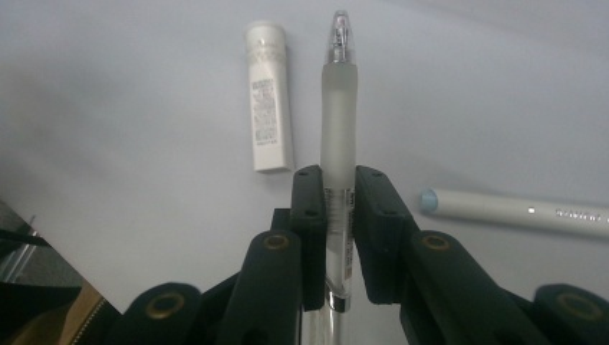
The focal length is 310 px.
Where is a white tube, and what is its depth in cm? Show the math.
Position in the image: (266, 98)
Edges: (264, 21), (273, 170)
Apparent span = sqrt((273 - 264)^2 + (170 - 21)^2) = 149 px
Real span: about 9.1 cm
Distance = focal length * real span / apparent span = 310 * 9.1 / 149 = 18.9 cm
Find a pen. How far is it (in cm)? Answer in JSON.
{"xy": [338, 108], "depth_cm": 8.0}
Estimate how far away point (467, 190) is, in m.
0.165
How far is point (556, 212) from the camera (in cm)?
14.7
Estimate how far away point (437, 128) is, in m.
0.174
